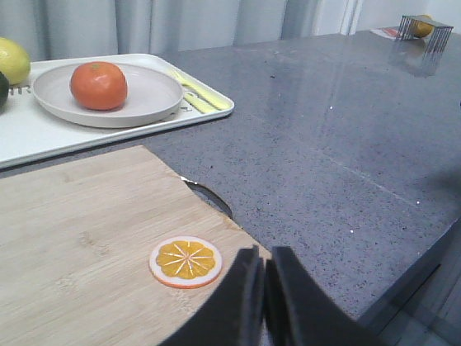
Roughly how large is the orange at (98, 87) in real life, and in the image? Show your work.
Physical span ≈ 6.3 cm
Edge pixels: (98, 61), (98, 109)
Span in pixels = 109 - 61 = 48 px
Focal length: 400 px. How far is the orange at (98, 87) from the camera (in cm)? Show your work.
Depth = focal length × physical span / span in pixels = 400 × 6.3 / 48 = 52.5 cm
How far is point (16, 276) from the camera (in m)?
0.301
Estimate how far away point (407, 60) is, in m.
1.113
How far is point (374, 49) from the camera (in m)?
1.167
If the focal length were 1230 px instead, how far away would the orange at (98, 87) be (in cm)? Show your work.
Depth = focal length × physical span / span in pixels = 1230 × 6.3 / 48 = 161.4 cm
